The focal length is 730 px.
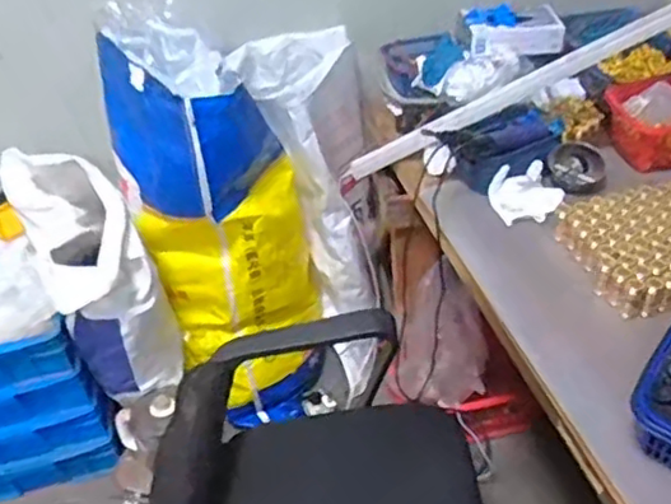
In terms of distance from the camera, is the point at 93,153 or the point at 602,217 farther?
the point at 93,153

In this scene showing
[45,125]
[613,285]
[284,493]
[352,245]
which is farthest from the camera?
[45,125]

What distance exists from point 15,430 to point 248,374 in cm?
47.8

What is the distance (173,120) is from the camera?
128.1cm

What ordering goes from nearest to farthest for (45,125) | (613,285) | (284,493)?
(613,285) < (284,493) < (45,125)

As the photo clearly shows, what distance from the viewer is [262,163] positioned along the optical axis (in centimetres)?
144.1

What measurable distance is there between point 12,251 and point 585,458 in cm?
120.7

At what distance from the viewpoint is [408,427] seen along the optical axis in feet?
3.964

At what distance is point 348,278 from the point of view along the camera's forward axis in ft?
5.276

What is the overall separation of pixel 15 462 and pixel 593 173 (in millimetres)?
1322

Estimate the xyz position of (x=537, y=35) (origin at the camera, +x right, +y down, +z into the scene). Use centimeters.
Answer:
(44.4, -47.1, 159.5)

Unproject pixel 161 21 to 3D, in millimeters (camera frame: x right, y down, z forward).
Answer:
(-345, -462, 1569)

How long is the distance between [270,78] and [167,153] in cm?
41.3

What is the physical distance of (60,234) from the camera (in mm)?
1479

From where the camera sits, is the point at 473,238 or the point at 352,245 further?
the point at 352,245

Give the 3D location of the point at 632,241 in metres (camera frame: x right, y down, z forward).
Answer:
(0.482, -0.019, 1.142)

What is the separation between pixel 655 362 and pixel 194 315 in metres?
0.958

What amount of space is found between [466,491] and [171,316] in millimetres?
726

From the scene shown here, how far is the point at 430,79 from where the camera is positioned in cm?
158.2

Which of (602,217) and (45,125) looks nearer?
(602,217)

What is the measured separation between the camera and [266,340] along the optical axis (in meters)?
1.129

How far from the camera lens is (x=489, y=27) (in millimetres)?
1594

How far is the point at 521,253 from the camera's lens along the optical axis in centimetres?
126.0
